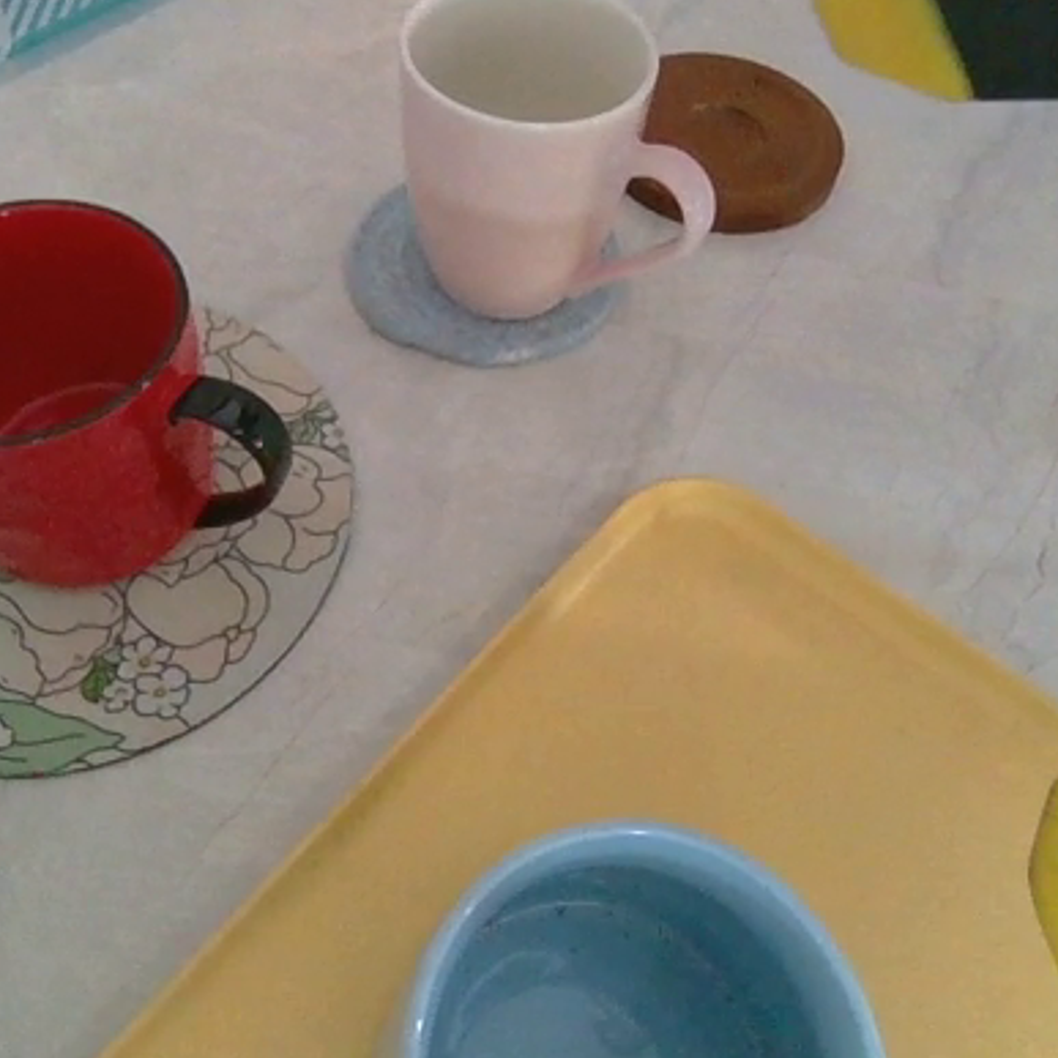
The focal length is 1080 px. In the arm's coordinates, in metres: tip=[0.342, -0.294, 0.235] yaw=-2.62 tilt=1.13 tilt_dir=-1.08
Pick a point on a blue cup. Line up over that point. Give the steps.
Blue cup: at (624, 963)
Spot straight below the gripper: below the picture
Error right in the picture ≈ 0.046 m
Error up in the picture ≈ 0.034 m
Picture right, in the arm's axes = (cos(yaw), sin(yaw)) = (cos(-2.62), sin(-2.62)) = (-0.867, -0.498)
Picture up, in the arm's axes = (-sin(yaw), cos(yaw)) = (0.498, -0.867)
Move = error right × picture right + error up × picture up = 0.046 × (-0.867, -0.498) + 0.034 × (0.498, -0.867) = (-0.023, -0.052) m
Target = tip + move = (0.342, -0.294) + (-0.023, -0.052) = (0.319, -0.346) m
Length of the move = √((-0.023)² + (-0.052)²) = 0.057 m
Lined up already (within 0.02 m)? 0.057 ≥ 0.02, so no
